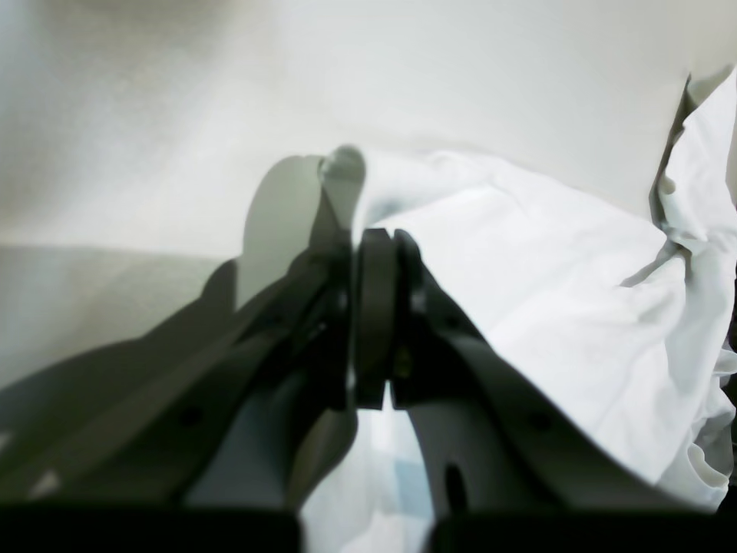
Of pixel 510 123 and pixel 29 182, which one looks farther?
pixel 510 123

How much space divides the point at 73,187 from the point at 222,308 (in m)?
0.04

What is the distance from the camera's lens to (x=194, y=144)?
11.0cm

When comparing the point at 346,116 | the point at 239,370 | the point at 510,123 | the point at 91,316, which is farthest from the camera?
the point at 510,123

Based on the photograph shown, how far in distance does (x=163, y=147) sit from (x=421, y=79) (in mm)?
96

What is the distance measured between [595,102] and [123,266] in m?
0.26

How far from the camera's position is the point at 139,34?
3.95 inches

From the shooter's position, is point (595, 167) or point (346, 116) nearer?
point (346, 116)

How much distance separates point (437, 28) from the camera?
0.16m

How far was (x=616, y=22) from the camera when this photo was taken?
0.25 m

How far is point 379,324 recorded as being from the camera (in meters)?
0.10

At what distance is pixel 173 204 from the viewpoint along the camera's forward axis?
0.11 m

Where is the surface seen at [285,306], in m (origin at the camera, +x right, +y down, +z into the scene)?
(-0.018, 0.007, 0.090)

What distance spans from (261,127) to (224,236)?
34 mm

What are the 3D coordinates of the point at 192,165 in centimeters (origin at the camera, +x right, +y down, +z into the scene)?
(-4.6, -2.9, 11.1)

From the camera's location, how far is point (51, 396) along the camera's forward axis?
9.5cm

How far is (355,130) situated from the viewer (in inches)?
5.50

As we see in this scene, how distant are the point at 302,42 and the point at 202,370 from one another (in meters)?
0.10

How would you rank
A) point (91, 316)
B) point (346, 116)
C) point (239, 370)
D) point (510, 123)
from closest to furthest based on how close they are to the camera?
point (239, 370) → point (91, 316) → point (346, 116) → point (510, 123)

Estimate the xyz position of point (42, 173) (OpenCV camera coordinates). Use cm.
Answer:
(-7.1, -2.2, 9.1)

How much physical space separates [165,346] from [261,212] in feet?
0.15

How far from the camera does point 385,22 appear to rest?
0.473ft

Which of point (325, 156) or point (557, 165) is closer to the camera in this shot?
point (325, 156)
